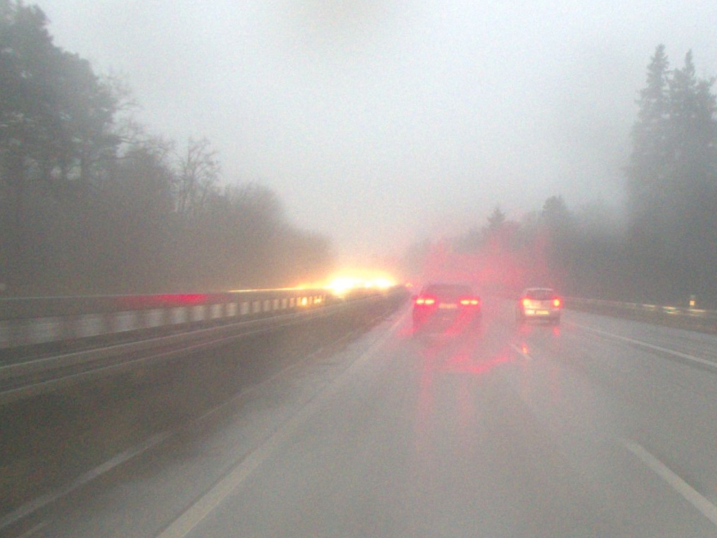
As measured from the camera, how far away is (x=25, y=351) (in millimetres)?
10215

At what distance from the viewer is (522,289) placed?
41.0 metres

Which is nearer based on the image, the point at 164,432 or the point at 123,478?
the point at 123,478

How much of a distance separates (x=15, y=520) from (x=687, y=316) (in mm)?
37418

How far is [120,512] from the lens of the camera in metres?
7.46

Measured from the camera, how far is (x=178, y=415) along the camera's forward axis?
10.5m

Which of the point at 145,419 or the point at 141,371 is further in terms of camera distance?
the point at 141,371

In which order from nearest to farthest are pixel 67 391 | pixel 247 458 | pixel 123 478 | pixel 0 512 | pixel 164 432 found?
pixel 0 512, pixel 123 478, pixel 247 458, pixel 164 432, pixel 67 391

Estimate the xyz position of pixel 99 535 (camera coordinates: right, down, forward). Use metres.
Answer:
(-1.61, 1.59, 6.77)

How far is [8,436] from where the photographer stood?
864 cm

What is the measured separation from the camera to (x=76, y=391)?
1151 cm

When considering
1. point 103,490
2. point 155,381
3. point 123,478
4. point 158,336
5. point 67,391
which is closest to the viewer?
point 103,490

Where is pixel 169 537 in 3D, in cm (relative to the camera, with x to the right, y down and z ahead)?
(-113, 154, 648)

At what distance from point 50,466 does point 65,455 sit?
0.94ft

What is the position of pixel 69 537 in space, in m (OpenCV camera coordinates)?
(-1.79, 1.60, 6.77)

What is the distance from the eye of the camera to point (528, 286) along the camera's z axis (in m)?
41.0

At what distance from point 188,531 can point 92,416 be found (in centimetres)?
441

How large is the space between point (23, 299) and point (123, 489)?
7.96ft

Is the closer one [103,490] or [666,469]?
[103,490]

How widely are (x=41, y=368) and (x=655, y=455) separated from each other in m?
5.53

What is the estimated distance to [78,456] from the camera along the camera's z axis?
307 inches

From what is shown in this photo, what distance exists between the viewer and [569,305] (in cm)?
4078

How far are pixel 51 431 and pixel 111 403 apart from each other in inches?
70.3
